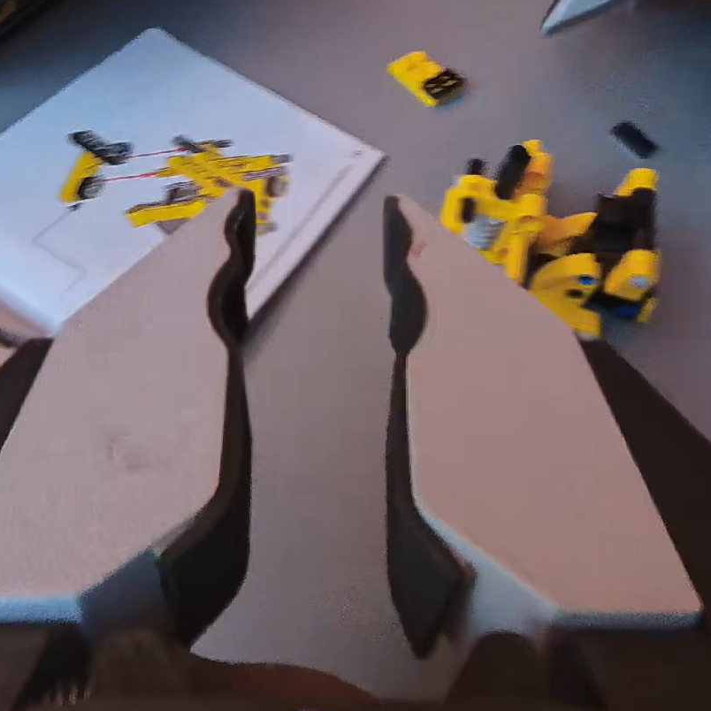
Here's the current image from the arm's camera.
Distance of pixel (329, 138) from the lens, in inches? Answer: 10 in.
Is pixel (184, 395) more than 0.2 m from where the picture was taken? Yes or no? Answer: No.
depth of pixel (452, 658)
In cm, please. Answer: 18 cm.
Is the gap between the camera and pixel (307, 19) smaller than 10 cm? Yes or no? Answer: No.
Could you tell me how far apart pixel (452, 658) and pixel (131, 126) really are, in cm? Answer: 18 cm.
